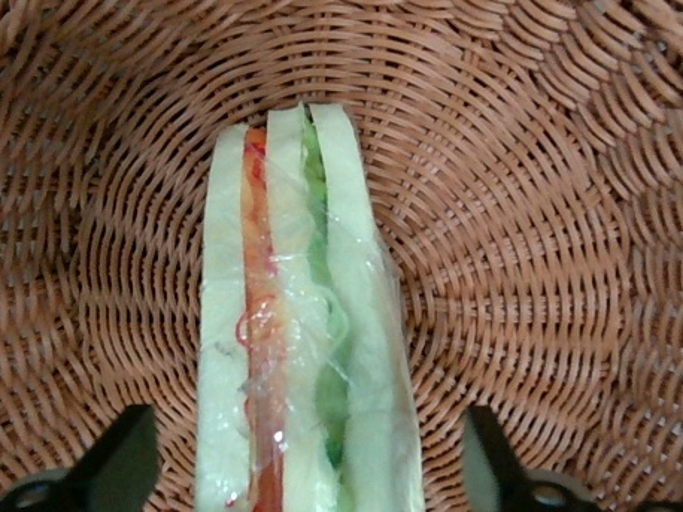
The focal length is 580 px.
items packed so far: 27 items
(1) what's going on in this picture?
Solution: a wrapped sandwich with orange and green fillings sits in a brown woven basket, with dark gripper fingers at the bottom edges.
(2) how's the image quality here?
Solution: it's a bit soft and grainy, but the main things are easy to make out.
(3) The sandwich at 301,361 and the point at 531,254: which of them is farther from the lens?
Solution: point at 531,254
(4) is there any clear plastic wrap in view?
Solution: yes, there is
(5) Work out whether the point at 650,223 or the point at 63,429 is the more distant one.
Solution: point at 63,429
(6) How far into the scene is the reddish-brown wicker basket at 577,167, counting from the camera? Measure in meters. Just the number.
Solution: 0.201
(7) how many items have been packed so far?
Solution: 27 items
